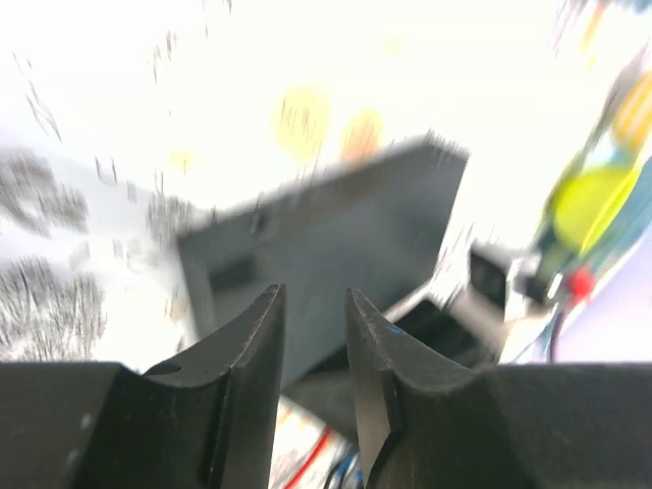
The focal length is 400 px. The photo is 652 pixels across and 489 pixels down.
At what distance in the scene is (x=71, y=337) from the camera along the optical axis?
14.0 cm

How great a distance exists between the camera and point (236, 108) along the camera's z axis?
0.451ft

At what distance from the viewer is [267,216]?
16.8cm

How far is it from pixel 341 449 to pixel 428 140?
342 mm

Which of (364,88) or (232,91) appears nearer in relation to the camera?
(232,91)

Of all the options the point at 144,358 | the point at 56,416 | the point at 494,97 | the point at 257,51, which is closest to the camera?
the point at 56,416

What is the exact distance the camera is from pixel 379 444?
0.066m

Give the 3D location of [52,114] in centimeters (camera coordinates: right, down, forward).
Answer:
(-6.9, -3.5, 10.3)

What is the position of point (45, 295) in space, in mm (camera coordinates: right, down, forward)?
(-87, 15, 126)

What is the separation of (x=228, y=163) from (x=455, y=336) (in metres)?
0.177

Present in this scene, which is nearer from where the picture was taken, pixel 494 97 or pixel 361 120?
pixel 361 120

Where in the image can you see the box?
[346,229]

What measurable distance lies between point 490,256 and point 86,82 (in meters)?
0.232

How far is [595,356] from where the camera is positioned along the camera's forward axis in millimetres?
705

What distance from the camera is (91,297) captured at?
0.137 m

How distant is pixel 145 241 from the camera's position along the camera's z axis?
14.0 cm

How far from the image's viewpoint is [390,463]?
6.6 cm
